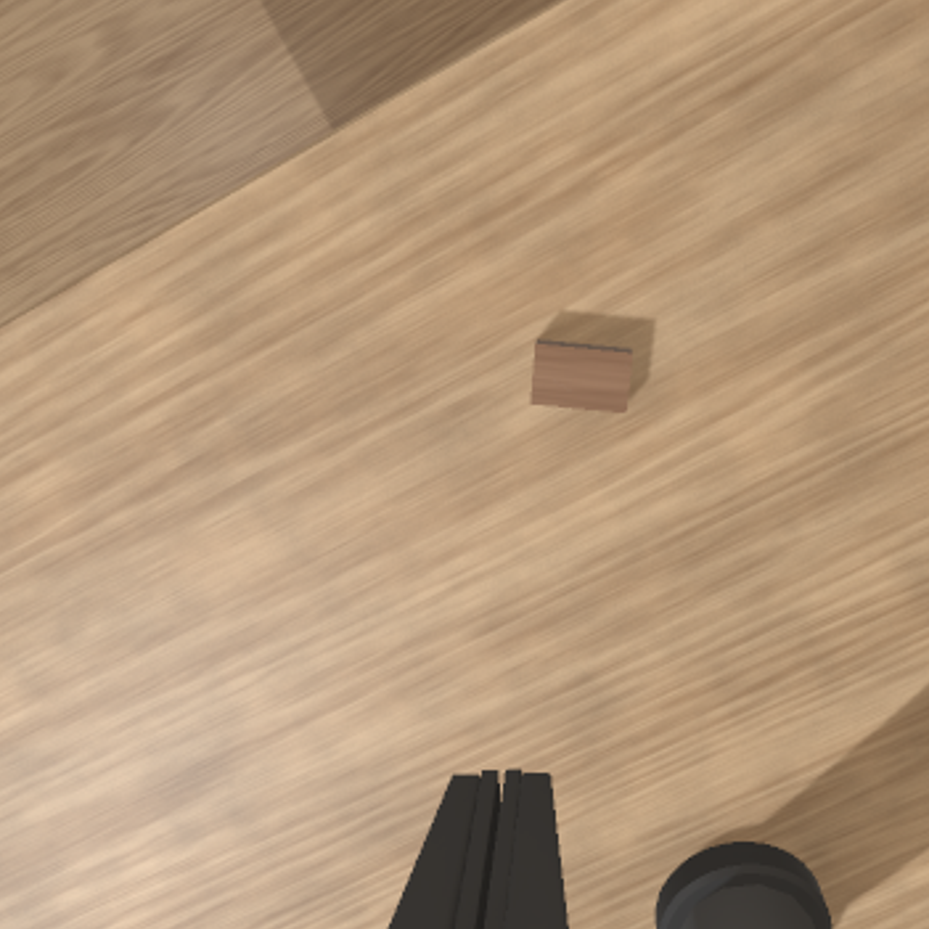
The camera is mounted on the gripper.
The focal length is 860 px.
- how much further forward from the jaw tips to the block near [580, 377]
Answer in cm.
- About 27.9 cm
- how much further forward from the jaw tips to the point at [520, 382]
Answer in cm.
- About 29.4 cm
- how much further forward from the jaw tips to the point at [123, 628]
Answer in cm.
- About 28.7 cm
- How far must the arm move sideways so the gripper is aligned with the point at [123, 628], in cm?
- Left by 21.0 cm
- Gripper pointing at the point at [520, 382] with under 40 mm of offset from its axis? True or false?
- True
